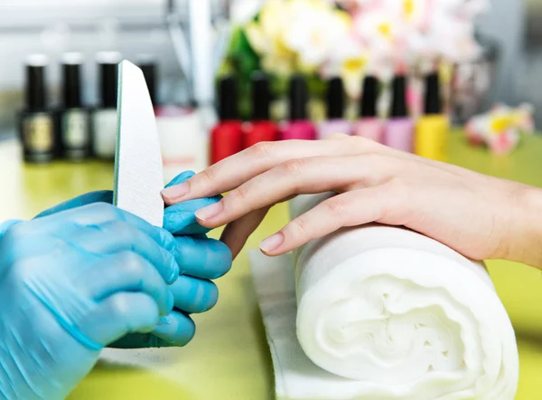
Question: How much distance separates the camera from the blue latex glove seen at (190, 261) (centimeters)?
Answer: about 60.4 centimeters

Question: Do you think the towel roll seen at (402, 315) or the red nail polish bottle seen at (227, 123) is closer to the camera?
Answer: the towel roll

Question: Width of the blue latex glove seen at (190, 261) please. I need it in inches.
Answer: about 4.1 inches

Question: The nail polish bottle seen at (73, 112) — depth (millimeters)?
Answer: about 978 millimeters

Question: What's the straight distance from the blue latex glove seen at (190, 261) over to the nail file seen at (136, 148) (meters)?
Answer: about 0.065 meters

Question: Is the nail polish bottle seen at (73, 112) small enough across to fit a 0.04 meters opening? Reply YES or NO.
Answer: YES

